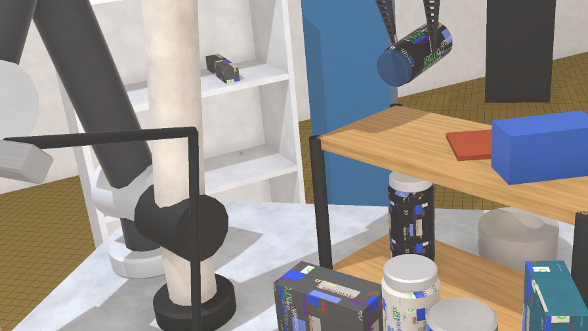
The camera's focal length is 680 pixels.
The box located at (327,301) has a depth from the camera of 82 cm.
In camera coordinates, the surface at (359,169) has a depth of 209 cm.
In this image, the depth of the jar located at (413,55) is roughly 113 cm.
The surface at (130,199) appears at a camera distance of 100 cm.
